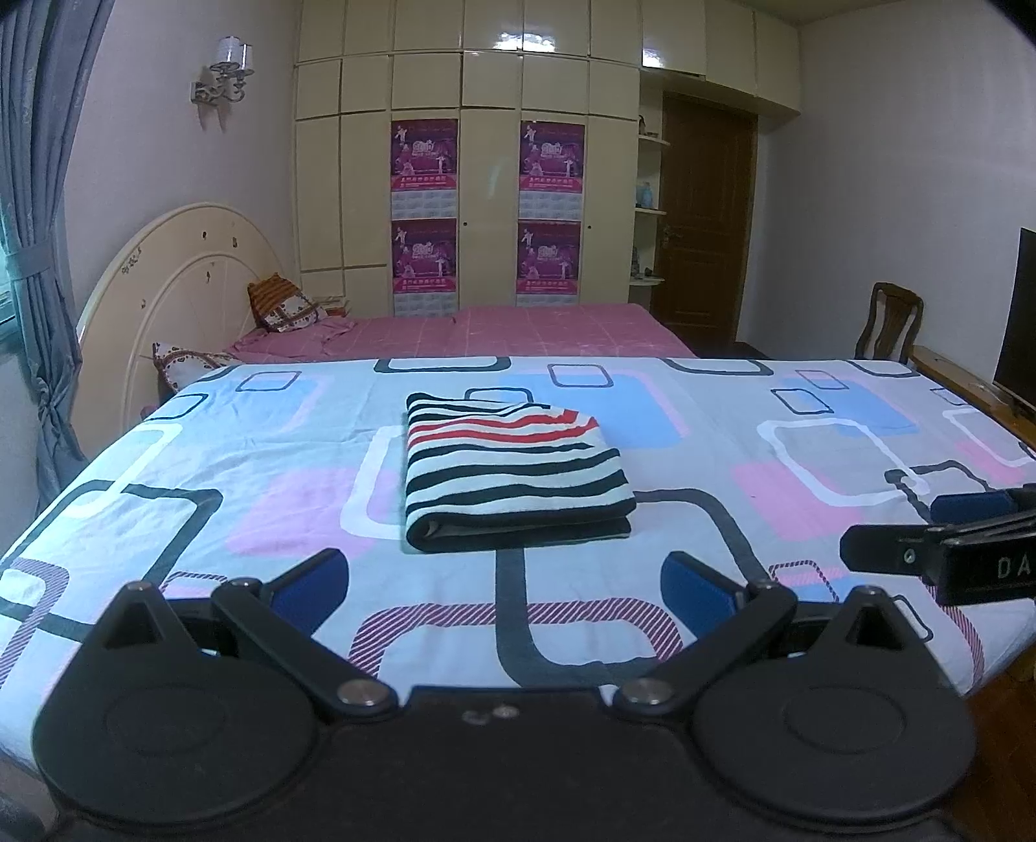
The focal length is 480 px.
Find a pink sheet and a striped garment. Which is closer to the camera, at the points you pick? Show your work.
Pink sheet: pixel (518, 323), depth: about 201.9 cm
Striped garment: pixel (510, 473), depth: about 44.4 cm
Comparison: 44.4 < 201.9
Closer: striped garment
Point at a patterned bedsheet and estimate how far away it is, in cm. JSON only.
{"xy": [744, 519], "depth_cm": 45.1}
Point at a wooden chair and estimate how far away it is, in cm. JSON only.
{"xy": [889, 320], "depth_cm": 204.0}
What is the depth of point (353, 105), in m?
2.180
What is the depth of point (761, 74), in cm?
232.6
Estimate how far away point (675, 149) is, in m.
2.876
